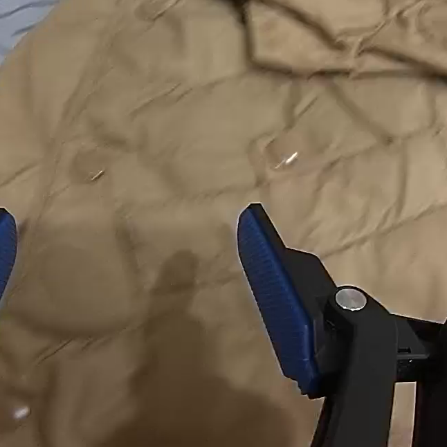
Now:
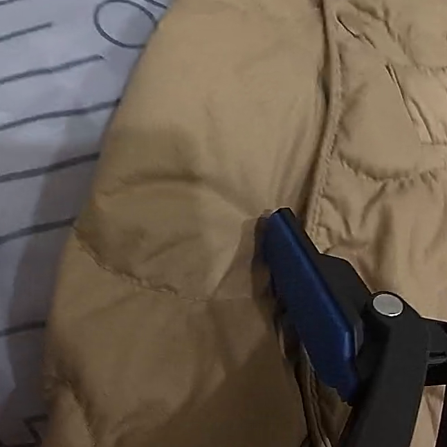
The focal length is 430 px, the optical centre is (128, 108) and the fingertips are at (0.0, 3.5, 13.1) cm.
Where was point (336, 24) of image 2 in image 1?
[60, 171]
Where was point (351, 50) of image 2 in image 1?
[60, 202]
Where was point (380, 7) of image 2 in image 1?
[135, 134]
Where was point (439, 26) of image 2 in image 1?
[235, 133]
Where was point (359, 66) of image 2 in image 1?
[59, 222]
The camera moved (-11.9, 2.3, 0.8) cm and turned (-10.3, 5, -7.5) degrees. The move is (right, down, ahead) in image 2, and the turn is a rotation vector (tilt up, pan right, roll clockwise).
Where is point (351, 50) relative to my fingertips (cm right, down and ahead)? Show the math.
Same point in image 1: (60, 202)
Lens distortion: too large to triangulate
Depth ~ 14.3 cm
Right of the camera ~ 8.3 cm
Down from the camera ~ -2.2 cm
From the fingertips = (right, down, depth) - fingertips = (8.3, -2.2, 14.3) - (0.0, 3.5, 13.1) = (8.3, -5.7, 1.2) cm
Between the fingers? no
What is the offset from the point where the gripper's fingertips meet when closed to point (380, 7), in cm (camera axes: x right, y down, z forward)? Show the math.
Same point in image 1: (135, 134)
Lens distortion: too large to triangulate
Depth ~ 15.5 cm
Right of the camera ~ 10.6 cm
Down from the camera ~ -4.2 cm
From the fingertips = (right, down, depth) - fingertips = (10.6, -4.2, 15.5) - (0.0, 3.5, 13.1) = (10.6, -7.7, 2.4) cm
Between the fingers? no
